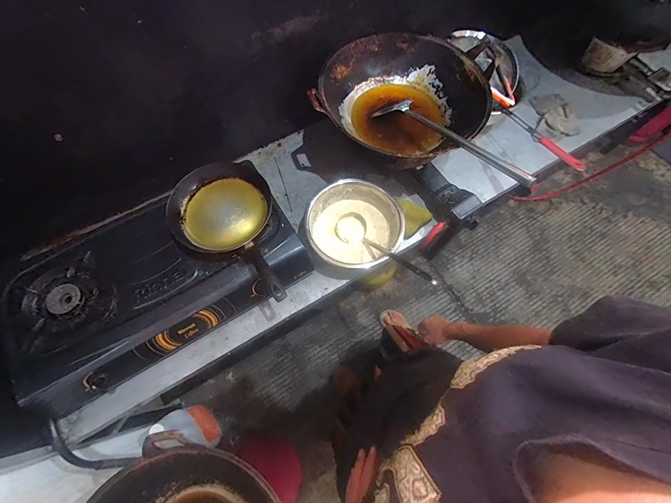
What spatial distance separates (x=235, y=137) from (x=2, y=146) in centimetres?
55.0

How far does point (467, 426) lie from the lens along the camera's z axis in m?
0.24

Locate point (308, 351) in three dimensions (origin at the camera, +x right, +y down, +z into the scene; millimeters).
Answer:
(-127, 470, 1355)

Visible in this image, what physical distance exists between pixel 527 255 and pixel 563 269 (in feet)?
0.59

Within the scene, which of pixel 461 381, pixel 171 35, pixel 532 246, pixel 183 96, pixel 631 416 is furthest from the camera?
pixel 532 246

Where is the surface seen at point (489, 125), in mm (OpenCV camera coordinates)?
(554, -453, 1038)

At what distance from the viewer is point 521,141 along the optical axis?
3.294 ft

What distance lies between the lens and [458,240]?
155.8 cm

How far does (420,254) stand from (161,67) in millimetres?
1272

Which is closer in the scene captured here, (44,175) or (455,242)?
(44,175)

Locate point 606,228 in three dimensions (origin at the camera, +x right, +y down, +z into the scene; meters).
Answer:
(1.438, -0.123, 1.530)

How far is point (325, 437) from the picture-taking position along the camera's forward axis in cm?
123.3

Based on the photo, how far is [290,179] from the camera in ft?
3.16

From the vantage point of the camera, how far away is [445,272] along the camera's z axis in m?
1.49

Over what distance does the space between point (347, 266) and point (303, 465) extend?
3.162ft

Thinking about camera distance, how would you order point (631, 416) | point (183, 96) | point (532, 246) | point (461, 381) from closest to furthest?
point (631, 416)
point (461, 381)
point (183, 96)
point (532, 246)

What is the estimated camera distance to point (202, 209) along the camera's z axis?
0.73 metres

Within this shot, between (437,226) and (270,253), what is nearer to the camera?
(270,253)

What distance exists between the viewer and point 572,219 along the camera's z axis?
1572mm

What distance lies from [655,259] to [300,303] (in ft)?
6.01

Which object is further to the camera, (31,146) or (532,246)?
(532,246)

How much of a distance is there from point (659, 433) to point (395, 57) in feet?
3.39

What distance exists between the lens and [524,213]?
1591 millimetres
